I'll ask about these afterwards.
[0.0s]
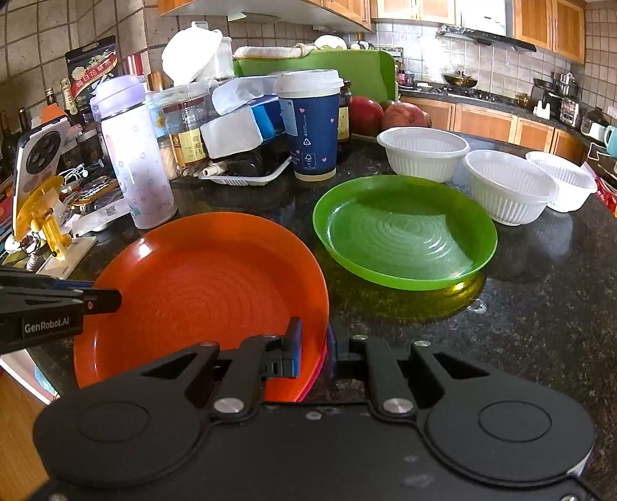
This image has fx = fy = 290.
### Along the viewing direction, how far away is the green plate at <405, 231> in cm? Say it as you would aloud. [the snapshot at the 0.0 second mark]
twenty-nine centimetres

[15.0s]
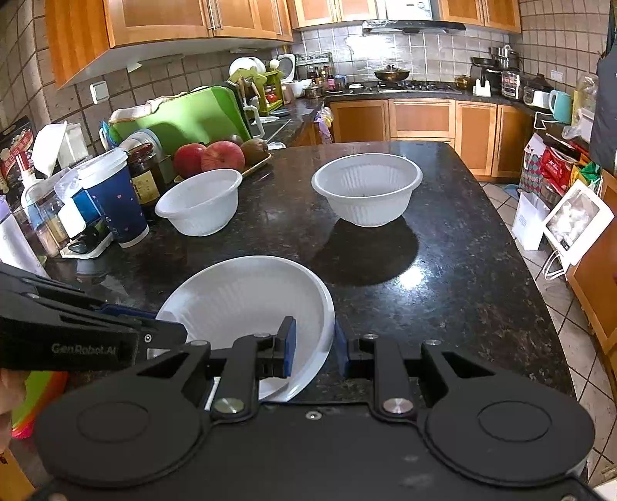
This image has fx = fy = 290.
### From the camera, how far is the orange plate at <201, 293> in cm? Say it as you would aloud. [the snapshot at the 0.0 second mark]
nineteen centimetres

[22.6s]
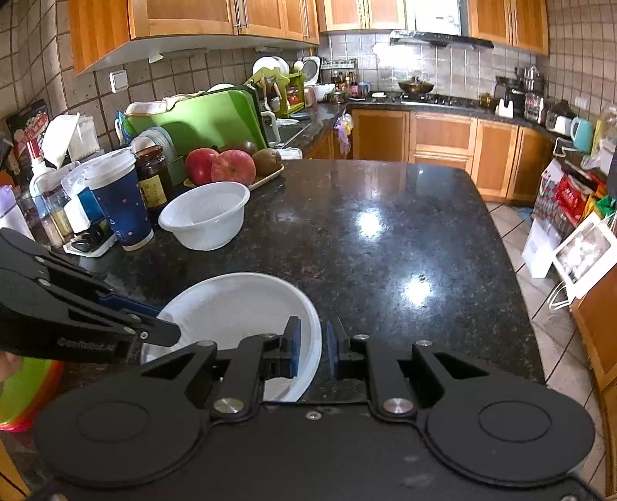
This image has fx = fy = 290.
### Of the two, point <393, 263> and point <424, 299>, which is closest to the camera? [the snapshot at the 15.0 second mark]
point <424, 299>

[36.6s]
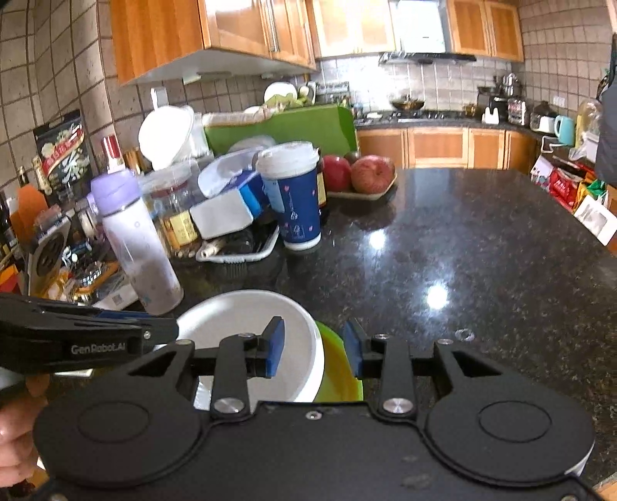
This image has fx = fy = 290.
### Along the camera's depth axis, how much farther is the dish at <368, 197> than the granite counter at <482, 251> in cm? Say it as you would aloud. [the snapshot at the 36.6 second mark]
nineteen centimetres

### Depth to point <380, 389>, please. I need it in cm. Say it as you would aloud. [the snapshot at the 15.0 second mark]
six centimetres

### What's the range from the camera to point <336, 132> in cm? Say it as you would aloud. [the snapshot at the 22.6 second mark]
one hundred eighty-three centimetres

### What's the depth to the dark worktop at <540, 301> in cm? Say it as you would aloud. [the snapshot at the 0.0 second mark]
twenty-one centimetres

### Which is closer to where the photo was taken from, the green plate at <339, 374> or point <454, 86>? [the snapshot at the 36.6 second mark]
the green plate at <339, 374>

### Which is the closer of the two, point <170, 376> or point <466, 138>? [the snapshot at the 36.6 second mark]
point <170, 376>

